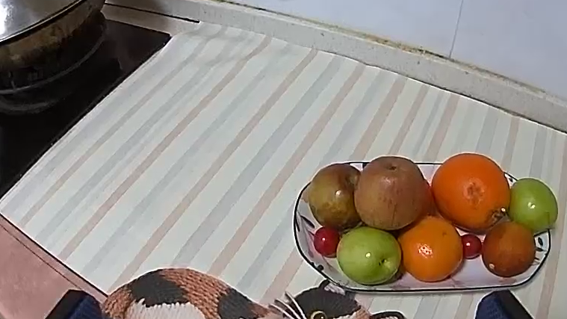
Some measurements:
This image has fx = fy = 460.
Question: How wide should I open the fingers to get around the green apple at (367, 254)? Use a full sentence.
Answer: The width across the green apple at (367, 254) works out to 59 mm.

